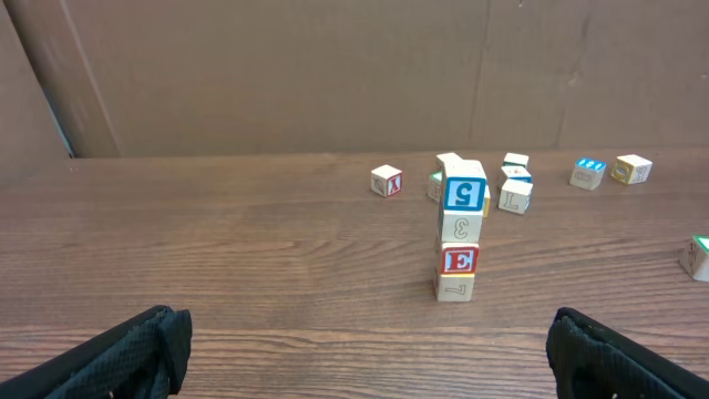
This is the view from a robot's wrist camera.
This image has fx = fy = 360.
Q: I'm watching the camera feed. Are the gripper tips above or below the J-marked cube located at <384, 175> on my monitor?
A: In the camera image, the gripper tips are below the J-marked cube located at <384, 175>.
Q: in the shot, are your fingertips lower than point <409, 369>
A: No.
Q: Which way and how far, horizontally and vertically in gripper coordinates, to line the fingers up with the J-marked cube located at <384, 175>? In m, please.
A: You'd move 0.037m right and 0.107m down.
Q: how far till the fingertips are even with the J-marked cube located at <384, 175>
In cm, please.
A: 36.7cm along the approach axis.
